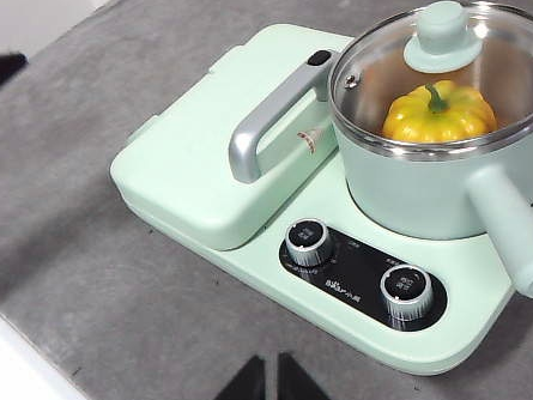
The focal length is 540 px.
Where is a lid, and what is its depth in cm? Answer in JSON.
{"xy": [494, 48], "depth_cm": 37.9}
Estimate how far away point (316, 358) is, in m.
0.420
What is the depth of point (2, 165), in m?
0.697
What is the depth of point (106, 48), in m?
0.828
